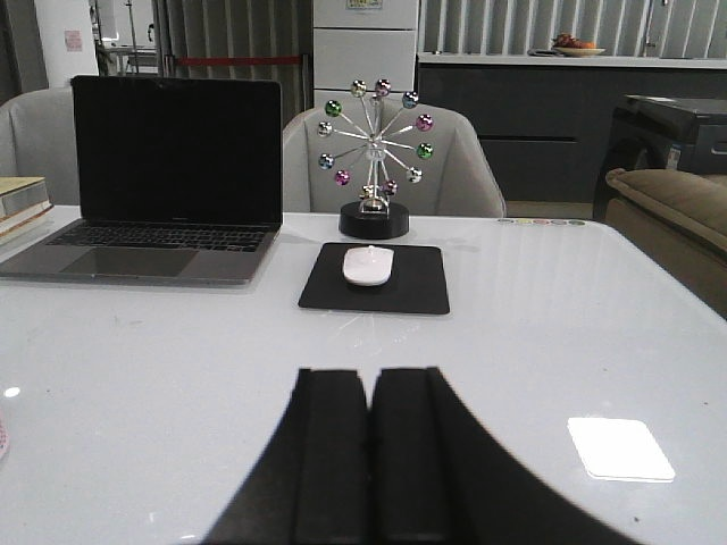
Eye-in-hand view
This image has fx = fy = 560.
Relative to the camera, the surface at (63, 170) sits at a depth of 120.0 cm.
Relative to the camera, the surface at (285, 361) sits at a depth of 50.2 cm.
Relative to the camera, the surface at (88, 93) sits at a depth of 80.1 cm.
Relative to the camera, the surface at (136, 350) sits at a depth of 51.5 cm.
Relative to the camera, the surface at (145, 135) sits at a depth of 81.1 cm.
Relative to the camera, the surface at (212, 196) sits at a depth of 82.5 cm.
